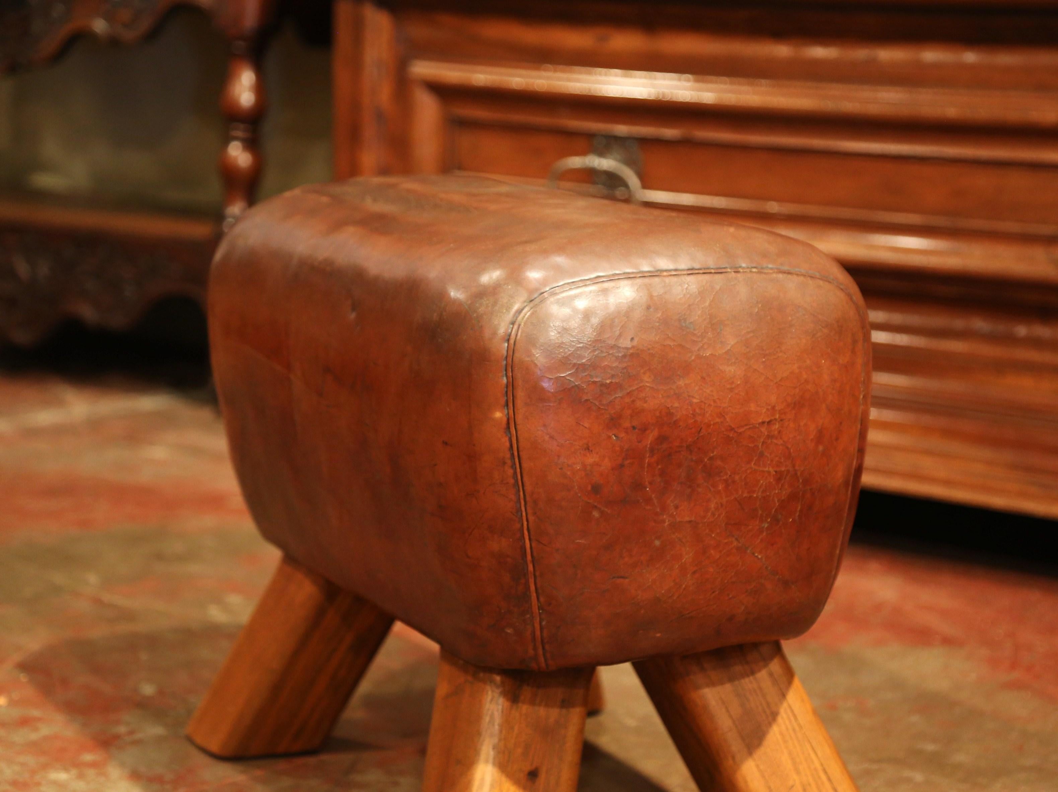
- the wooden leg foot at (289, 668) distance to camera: 131 centimeters
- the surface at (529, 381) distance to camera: 103 centimeters
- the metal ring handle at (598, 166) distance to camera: 196 centimeters
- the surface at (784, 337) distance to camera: 108 centimeters
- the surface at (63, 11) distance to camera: 247 centimeters
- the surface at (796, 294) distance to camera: 109 centimeters
